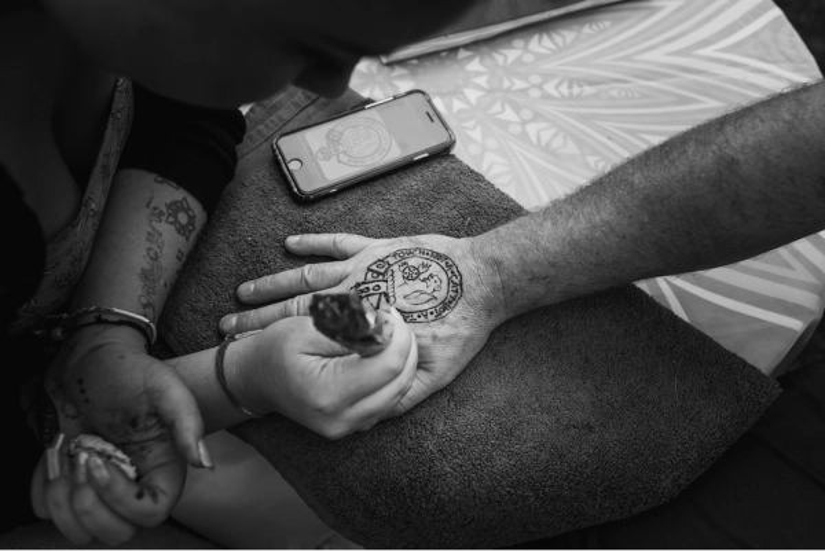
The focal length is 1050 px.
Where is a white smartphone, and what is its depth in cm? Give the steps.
Location: (362, 144)
Opposite edges: (282, 169), (443, 118)
Apparent span = sqrt((443 - 282)^2 + (169 - 118)^2) = 169 px
Actual span: about 12.0 cm
Depth = focal length * actual span / apparent span = 1050 * 12.0 / 169 = 74.6 cm
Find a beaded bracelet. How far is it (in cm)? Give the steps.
Location: (94, 319)
Opposite edges: (40, 323), (153, 323)
Apparent span = 153 - 40 = 113 px
Actual span: about 7.0 cm
Depth = focal length * actual span / apparent span = 1050 * 7.0 / 113 = 65.0 cm
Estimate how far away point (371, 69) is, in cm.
81.7
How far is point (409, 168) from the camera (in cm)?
74.5
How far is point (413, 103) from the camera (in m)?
0.77
